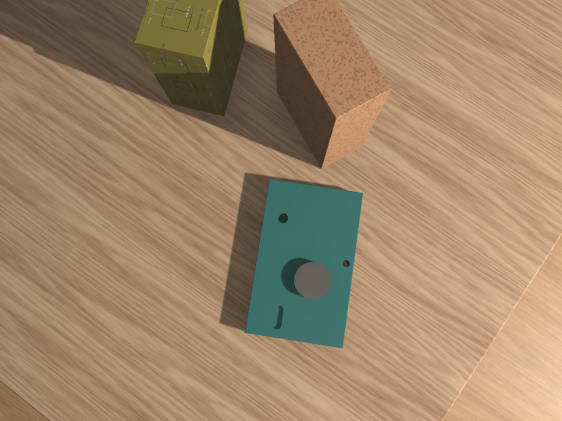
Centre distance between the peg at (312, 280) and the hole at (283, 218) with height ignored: 0.09m
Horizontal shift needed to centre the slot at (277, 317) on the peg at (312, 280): 0.06m
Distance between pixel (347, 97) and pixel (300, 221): 0.20m
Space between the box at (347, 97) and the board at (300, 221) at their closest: 0.03m
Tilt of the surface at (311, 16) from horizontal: 0 degrees
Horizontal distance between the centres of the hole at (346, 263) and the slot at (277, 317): 0.11m
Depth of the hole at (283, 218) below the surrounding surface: 0.01m
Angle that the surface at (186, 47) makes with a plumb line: 90 degrees
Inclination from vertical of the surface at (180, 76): 0 degrees
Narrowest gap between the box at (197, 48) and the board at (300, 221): 0.11m
